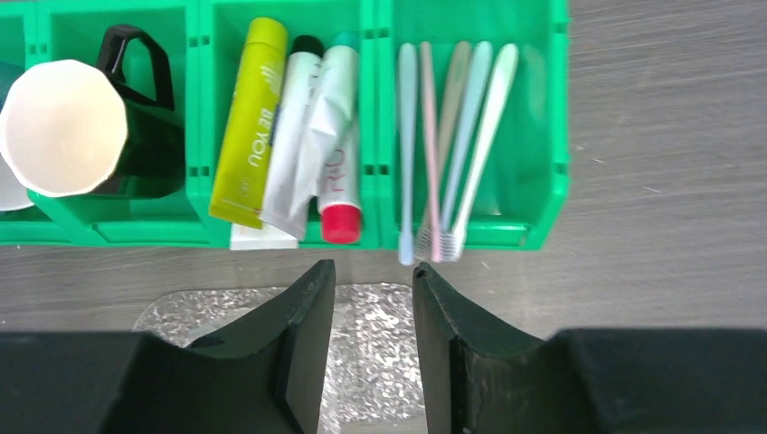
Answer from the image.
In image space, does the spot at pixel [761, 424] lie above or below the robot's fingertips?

below

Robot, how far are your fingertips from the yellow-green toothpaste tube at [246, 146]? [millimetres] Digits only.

154

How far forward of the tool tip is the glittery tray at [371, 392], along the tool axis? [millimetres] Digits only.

20

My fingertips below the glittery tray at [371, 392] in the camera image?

no

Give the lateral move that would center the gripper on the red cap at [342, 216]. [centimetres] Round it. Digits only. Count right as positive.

-2

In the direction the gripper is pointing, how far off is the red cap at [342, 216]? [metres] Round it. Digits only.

0.09

